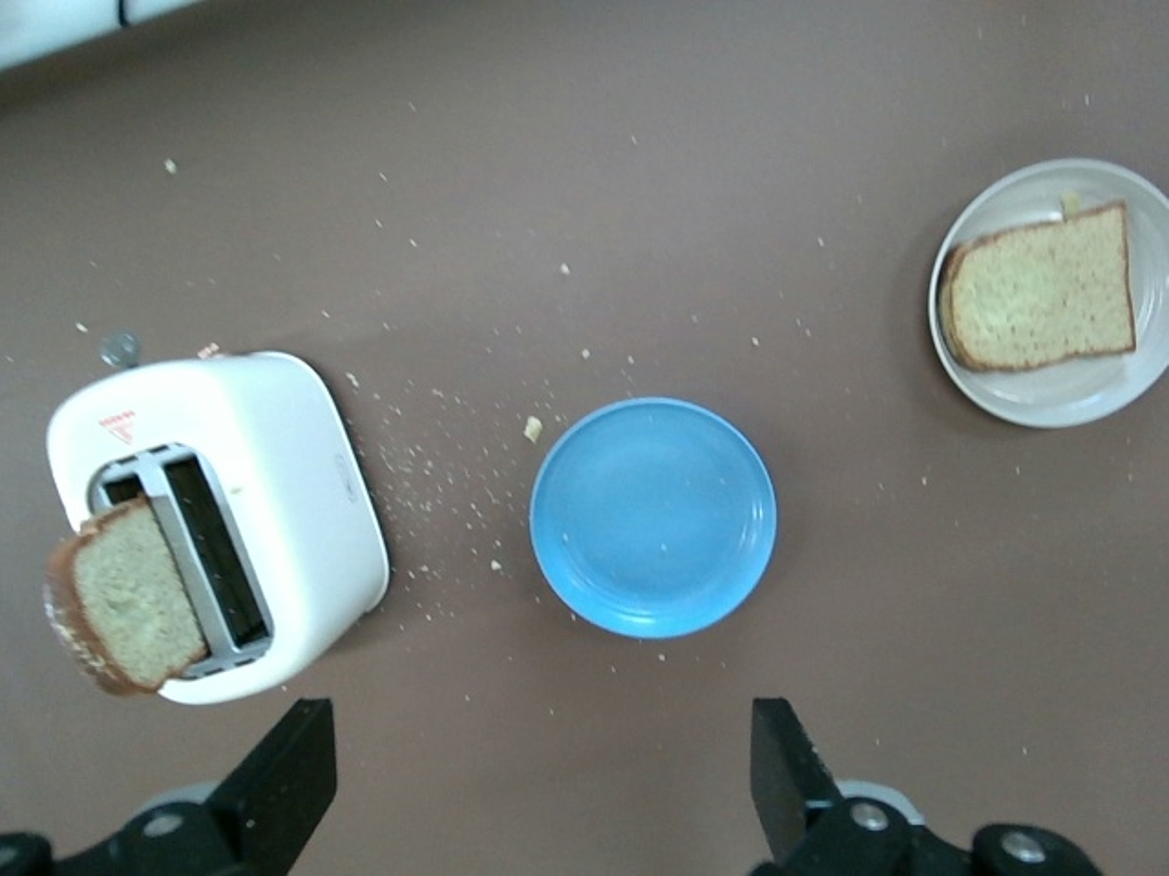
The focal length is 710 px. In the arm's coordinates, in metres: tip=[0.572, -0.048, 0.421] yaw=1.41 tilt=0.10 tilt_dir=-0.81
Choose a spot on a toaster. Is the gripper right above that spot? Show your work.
Toaster: pixel (232, 442)
Where the gripper would land: (607, 438)
Offset right in the image ≈ -0.226 m
Offset up in the image ≈ 0.024 m
Image right, in the arm's axes = (cos(yaw), sin(yaw)) = (cos(1.41), sin(1.41)) = (0.160, 0.987)
Image up, in the arm's axes = (-sin(yaw), cos(yaw)) = (-0.987, 0.160)
Move = offset right * image right + offset up * image up = -0.226 * (0.160, 0.987) + 0.024 * (-0.987, 0.160) = (-0.060, -0.219) m
Target = tip + move = (0.572, -0.048) + (-0.060, -0.219) = (0.512, -0.267) m
Distance to move = sqrt((-0.060)^2 + (-0.219)^2) = 0.227 m
Lined up (within 0.02 m)? 0.227 >= 0.02, so no
